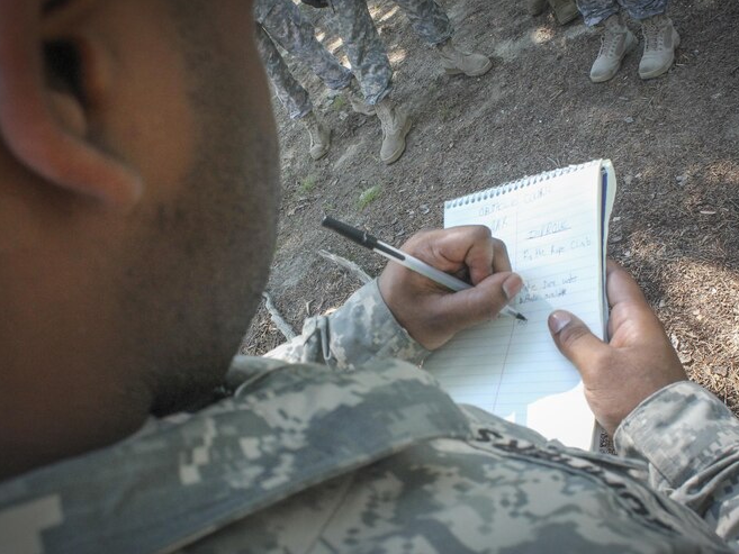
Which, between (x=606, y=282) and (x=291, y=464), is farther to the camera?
(x=606, y=282)

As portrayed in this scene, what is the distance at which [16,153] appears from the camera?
410mm

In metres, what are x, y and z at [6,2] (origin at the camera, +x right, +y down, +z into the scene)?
(-0.23, -0.18, 0.37)

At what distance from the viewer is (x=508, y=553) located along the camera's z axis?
1.67 feet

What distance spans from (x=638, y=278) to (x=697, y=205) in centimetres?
32

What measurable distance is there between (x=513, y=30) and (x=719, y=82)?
1.42 m

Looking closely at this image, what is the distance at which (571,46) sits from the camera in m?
2.81

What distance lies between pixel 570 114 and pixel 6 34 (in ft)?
7.92

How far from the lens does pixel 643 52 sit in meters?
2.39

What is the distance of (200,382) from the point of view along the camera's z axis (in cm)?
65

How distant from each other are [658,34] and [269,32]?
6.56 ft

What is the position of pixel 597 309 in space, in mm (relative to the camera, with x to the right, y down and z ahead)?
(466, 67, 1123)

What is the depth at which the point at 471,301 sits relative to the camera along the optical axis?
3.88ft

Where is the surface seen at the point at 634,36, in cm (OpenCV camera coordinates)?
(123, -112, 257)

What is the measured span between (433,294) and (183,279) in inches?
30.6

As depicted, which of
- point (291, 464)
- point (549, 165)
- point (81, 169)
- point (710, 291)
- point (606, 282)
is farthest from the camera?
point (549, 165)

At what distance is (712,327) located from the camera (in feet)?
5.27

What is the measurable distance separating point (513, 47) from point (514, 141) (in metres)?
0.88

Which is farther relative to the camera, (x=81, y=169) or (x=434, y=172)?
(x=434, y=172)

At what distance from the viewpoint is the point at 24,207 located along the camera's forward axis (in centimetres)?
45

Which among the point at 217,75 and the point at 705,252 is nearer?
the point at 217,75

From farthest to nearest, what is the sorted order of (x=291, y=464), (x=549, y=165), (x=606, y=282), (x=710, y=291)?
(x=549, y=165)
(x=710, y=291)
(x=606, y=282)
(x=291, y=464)

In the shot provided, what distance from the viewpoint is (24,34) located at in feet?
1.26
